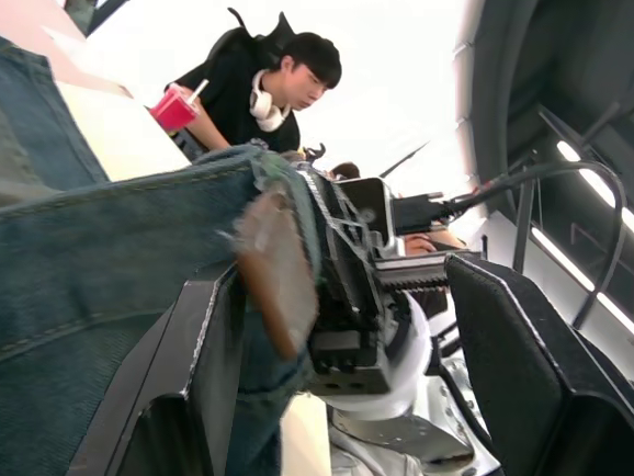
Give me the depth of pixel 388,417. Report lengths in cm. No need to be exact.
22 cm from the camera.

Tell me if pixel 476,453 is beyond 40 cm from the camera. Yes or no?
no

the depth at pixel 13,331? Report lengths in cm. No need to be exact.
Maybe 12 cm.

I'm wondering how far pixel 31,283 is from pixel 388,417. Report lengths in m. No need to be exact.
Estimated: 0.17 m.

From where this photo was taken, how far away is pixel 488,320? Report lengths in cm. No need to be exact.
The camera is 8 cm from pixel 488,320.

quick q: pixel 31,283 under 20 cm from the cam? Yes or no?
yes

